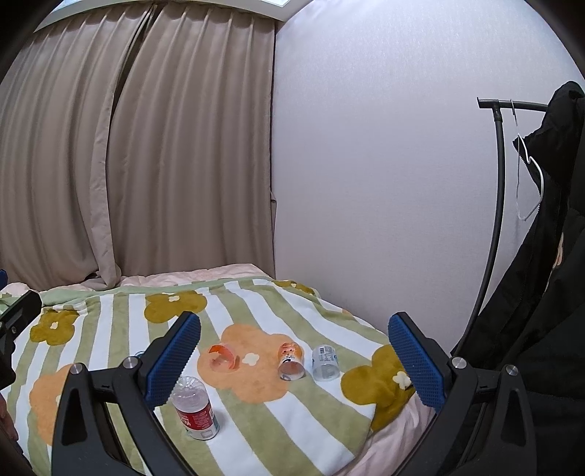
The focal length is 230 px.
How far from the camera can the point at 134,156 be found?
826 mm

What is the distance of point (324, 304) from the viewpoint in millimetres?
799

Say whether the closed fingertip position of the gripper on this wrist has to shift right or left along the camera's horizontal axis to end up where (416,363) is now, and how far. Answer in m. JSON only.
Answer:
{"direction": "right", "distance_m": 0.053}

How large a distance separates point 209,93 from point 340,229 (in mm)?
1010

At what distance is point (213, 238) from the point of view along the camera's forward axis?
1.168 metres

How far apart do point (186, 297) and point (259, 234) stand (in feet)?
2.122

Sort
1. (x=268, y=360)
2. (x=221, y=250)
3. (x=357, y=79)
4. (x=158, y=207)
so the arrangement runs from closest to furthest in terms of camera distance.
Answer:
(x=268, y=360)
(x=357, y=79)
(x=158, y=207)
(x=221, y=250)

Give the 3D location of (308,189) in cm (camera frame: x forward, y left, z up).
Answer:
(103.9, -6.7, 28.6)

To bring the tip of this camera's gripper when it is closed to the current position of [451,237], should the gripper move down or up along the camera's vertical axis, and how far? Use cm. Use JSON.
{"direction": "up", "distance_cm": 7.2}

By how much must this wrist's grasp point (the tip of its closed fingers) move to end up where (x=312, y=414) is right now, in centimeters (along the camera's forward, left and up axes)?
(22.8, -3.4, -28.4)

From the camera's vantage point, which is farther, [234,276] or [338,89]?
[234,276]

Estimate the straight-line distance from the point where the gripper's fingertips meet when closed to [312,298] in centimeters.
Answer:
70.8

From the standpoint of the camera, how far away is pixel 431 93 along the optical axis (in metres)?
0.497

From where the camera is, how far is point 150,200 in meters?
0.935

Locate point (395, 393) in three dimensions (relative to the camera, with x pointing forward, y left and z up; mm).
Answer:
(380, -218, -307)

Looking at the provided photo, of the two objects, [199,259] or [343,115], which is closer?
[343,115]

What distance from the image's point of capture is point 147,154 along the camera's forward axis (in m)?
0.861

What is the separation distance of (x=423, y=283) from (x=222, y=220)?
1031 mm

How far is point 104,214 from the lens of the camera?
2.235 feet

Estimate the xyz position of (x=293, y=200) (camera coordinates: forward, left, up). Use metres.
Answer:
(1.136, 0.002, 0.254)

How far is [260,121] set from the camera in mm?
1173

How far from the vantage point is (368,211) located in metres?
0.791

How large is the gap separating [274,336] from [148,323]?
0.397 meters

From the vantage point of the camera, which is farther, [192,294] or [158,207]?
[158,207]

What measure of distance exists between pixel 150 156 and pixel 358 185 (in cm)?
97.4

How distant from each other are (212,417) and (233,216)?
1.057m

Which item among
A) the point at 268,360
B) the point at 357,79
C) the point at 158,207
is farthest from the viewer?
the point at 158,207
